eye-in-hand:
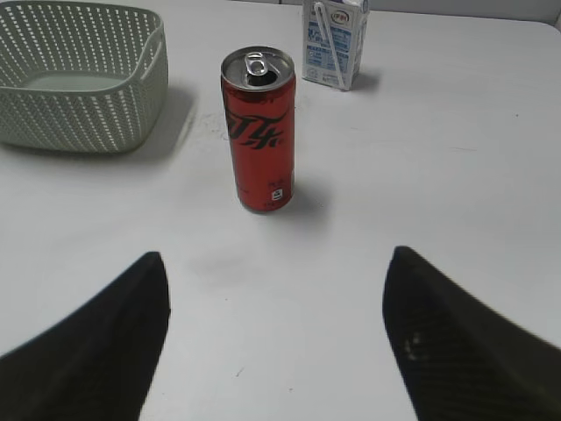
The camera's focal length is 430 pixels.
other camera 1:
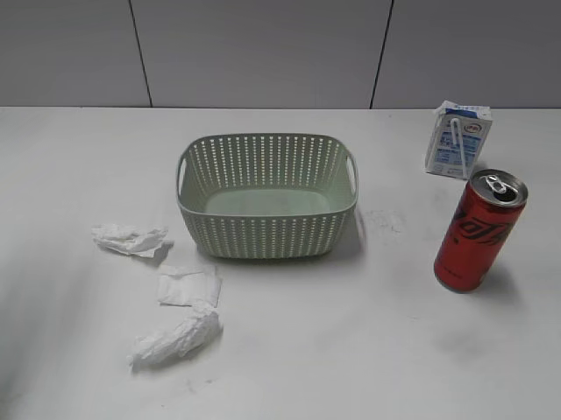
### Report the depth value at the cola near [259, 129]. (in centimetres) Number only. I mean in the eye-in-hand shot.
34.2

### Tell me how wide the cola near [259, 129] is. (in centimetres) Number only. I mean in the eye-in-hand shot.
5.7

